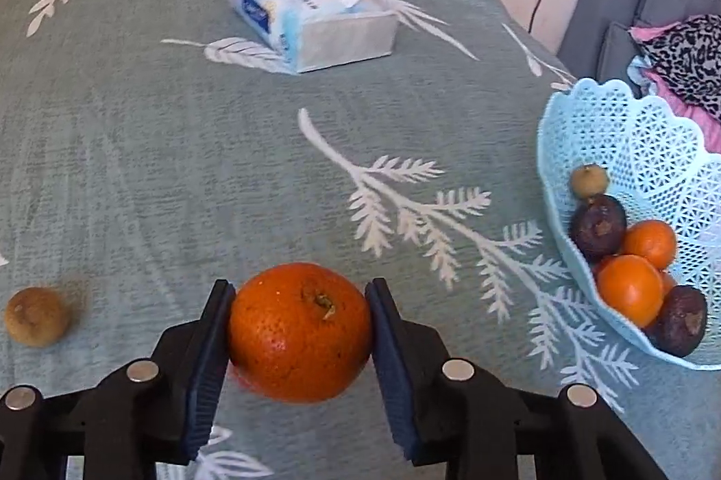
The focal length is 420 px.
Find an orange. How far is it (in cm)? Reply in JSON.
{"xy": [298, 322], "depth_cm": 9.5}
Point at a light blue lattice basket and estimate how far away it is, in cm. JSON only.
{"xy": [641, 155], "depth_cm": 25.0}
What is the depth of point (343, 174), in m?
0.236
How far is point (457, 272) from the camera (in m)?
0.203
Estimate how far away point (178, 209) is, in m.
0.206
